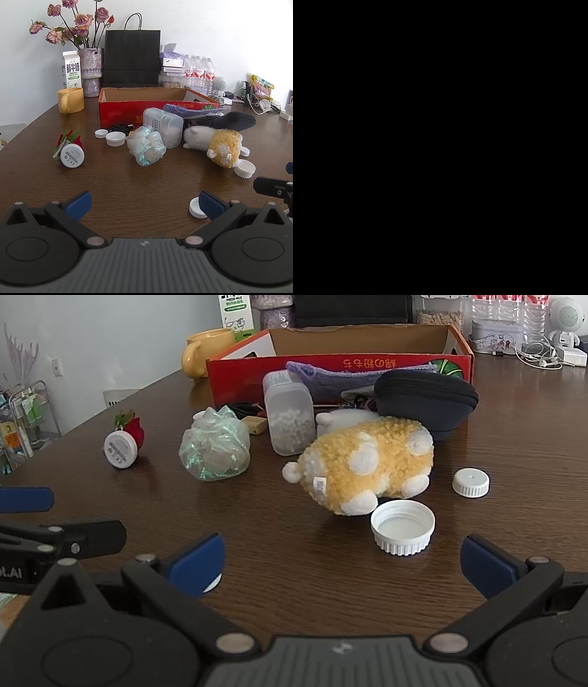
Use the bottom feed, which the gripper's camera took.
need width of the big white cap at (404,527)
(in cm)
4.0 cm.
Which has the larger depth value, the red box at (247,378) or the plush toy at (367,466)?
The red box.
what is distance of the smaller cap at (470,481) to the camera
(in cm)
27.1 cm.
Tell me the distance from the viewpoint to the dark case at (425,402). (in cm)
23.7 cm.
